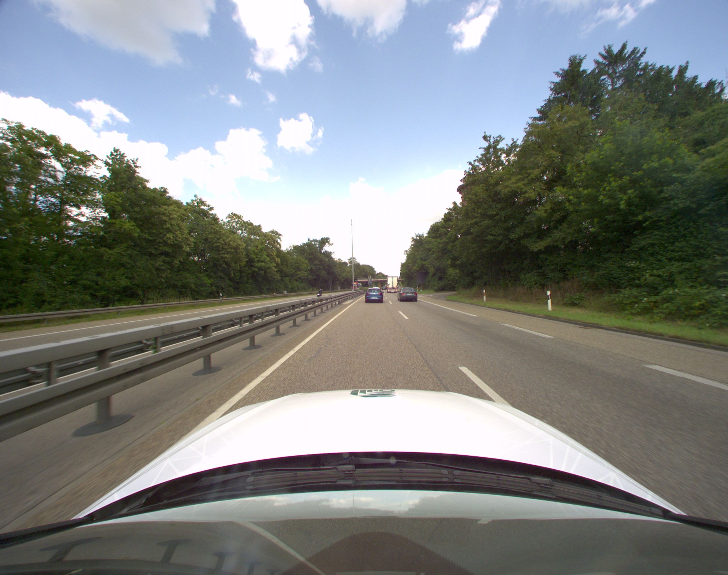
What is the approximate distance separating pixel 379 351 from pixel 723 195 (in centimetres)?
1314

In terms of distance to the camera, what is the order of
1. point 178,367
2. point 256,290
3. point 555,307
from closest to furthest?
point 178,367 < point 555,307 < point 256,290

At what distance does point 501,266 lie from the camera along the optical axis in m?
25.4

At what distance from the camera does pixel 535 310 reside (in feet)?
47.8

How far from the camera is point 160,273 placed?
2423 cm

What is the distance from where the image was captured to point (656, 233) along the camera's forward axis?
11.6 meters

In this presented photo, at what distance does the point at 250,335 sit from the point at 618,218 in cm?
1587

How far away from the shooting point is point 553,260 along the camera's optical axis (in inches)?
710

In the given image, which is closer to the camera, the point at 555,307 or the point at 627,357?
the point at 627,357

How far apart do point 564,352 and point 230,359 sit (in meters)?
7.59

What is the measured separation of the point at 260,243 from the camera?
47149mm

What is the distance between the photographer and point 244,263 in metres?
39.8

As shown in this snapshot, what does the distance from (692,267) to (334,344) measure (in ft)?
44.4

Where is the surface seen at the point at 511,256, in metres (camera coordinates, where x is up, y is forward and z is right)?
(2.38, 22.54, 11.81)

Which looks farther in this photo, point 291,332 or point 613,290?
point 613,290

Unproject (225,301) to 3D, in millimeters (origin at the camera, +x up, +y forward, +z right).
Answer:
(-1875, 32260, -17005)

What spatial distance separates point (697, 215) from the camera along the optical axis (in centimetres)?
1038

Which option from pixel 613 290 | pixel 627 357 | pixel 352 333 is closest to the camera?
pixel 627 357

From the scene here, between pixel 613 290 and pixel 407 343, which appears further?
pixel 613 290

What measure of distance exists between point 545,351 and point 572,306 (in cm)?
1093

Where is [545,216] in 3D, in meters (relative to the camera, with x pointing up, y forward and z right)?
(4.45, 17.70, 11.45)

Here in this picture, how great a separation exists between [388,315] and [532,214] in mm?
12267

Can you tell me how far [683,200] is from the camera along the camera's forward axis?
10.1 m
